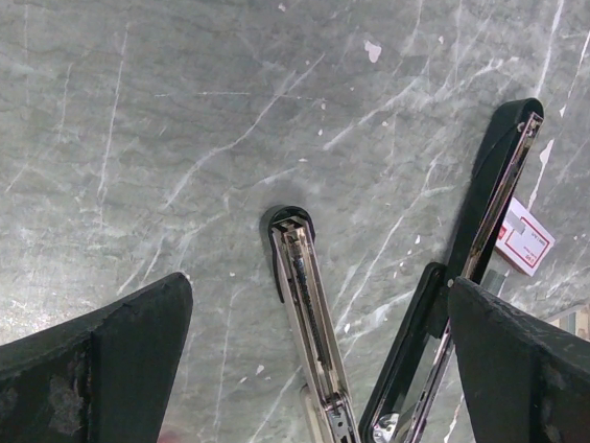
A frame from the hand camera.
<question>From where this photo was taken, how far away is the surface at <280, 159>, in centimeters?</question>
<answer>approx. 28.1 cm</answer>
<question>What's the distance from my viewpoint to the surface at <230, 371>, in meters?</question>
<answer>approx. 0.301 m</answer>
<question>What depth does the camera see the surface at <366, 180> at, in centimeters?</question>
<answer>approx. 30.3 cm</answer>
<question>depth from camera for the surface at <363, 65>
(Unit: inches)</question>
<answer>approx. 11.2 in</answer>
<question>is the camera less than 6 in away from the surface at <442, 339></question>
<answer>nope</answer>
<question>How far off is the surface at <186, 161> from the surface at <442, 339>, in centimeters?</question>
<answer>approx. 21.3 cm</answer>
